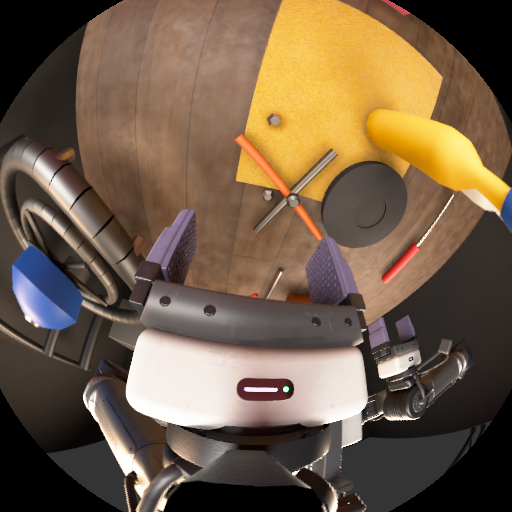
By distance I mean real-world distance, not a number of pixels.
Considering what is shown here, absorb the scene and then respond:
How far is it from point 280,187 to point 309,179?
64mm

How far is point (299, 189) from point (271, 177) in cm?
6.6

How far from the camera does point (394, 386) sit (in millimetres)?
182

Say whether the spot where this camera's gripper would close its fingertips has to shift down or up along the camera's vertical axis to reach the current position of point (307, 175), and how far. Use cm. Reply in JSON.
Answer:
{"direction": "up", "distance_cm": 15.5}

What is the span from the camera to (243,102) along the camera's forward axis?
23.9cm

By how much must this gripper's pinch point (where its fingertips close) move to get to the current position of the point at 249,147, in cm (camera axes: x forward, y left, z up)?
(15.1, 1.3, 19.2)

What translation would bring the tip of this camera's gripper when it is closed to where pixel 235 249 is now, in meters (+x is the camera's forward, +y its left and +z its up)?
(0.399, 0.064, 0.009)

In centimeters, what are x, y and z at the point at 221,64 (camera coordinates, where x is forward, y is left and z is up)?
(17.4, 6.4, 35.4)

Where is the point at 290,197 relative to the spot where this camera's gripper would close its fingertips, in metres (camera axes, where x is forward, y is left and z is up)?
(0.218, -0.072, 0.113)

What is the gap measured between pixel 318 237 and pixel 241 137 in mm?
318

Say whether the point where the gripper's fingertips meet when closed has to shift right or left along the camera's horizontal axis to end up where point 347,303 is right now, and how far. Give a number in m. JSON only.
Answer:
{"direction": "right", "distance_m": 0.051}

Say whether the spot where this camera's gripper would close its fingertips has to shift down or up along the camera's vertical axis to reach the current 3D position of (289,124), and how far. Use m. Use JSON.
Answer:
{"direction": "up", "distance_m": 0.241}

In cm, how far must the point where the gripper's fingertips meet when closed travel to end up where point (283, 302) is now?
6.9

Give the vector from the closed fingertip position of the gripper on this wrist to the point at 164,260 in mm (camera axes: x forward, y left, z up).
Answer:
(-52, 47, -13)

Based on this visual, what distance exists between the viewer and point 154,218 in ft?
1.461

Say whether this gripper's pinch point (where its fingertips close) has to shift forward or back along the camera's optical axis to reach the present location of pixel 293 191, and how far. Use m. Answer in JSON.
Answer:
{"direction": "forward", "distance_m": 0.222}

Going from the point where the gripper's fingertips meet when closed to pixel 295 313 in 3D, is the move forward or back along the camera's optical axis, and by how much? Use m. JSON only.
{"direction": "back", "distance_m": 0.064}

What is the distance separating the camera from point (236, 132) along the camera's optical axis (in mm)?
286

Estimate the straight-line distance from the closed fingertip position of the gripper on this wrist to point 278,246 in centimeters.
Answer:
39.0

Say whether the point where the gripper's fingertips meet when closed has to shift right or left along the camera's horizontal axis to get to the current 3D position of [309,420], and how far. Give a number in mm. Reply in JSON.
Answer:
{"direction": "right", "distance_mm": 17}
